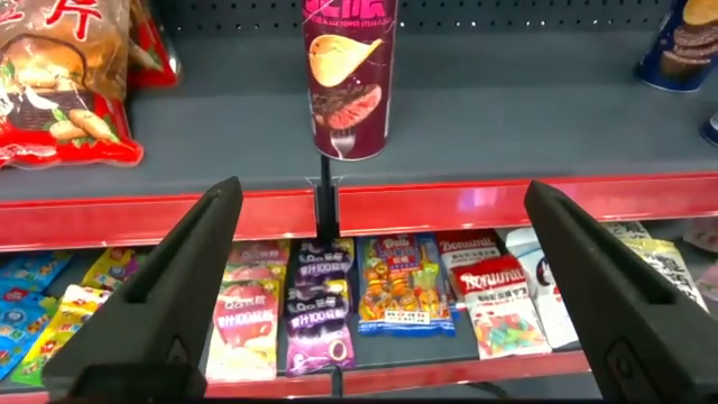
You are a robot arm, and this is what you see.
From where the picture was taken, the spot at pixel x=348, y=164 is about 11.9 in away.
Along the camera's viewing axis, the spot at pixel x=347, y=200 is 11.0 in out.
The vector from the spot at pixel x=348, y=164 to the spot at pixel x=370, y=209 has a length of 1.7 in.
